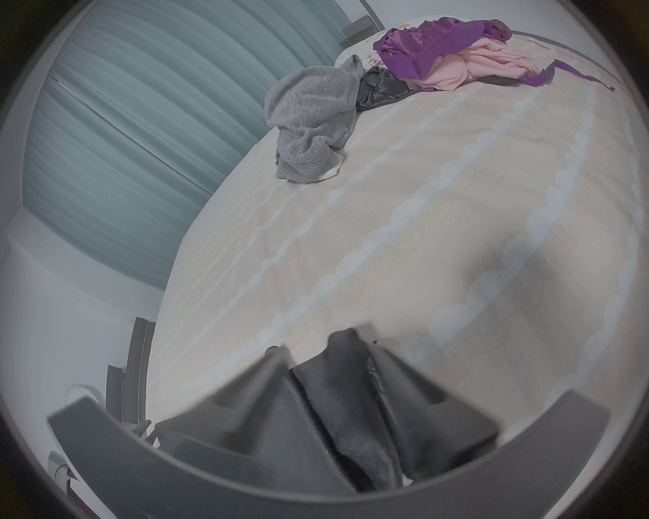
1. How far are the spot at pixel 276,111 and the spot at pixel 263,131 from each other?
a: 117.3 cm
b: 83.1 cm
a
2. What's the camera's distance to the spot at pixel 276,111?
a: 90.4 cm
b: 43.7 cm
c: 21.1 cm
c
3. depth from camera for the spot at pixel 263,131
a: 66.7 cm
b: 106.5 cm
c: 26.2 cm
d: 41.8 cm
b
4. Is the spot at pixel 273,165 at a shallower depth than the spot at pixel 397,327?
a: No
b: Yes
a
